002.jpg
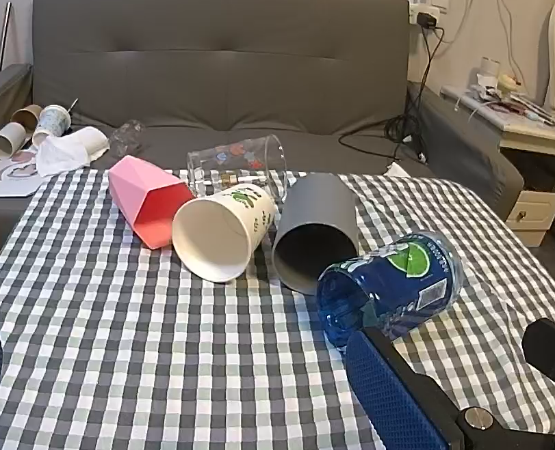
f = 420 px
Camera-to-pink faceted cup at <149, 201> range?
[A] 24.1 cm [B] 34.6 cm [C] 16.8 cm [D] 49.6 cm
B
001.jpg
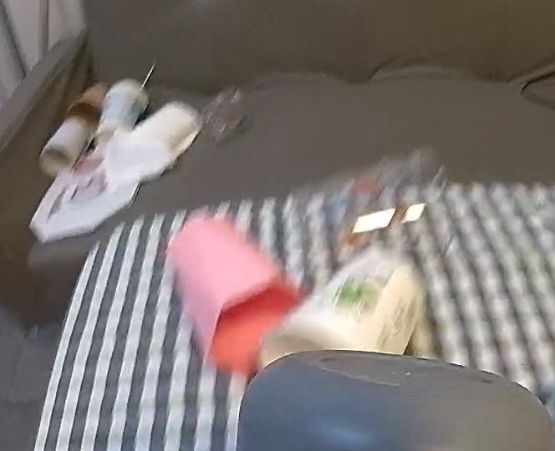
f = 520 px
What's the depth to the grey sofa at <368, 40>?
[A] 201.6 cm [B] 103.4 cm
B
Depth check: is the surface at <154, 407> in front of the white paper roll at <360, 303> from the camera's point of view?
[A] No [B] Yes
A
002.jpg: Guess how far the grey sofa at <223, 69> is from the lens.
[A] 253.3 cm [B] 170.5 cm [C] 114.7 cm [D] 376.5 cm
C
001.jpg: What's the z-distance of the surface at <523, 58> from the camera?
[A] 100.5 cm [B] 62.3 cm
A
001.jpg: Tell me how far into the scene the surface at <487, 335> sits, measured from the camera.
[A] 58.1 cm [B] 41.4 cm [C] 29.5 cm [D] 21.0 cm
C
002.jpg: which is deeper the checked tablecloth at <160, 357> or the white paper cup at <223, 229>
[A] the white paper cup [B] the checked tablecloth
A
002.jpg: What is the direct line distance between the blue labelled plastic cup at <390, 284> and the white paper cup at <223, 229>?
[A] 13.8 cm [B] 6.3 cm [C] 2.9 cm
A
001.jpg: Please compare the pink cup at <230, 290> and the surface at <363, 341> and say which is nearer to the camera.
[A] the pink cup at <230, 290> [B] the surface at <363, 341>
B
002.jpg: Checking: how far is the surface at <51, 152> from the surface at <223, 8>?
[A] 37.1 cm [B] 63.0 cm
B
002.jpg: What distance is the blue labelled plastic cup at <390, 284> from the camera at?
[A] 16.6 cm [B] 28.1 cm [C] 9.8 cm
B
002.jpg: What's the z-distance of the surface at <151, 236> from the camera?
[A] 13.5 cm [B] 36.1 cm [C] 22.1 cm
B
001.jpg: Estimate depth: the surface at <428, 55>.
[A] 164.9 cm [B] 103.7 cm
B
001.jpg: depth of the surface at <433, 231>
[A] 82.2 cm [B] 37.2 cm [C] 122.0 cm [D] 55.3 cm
B
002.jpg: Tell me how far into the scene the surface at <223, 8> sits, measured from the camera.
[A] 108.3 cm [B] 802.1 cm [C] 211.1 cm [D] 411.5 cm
A
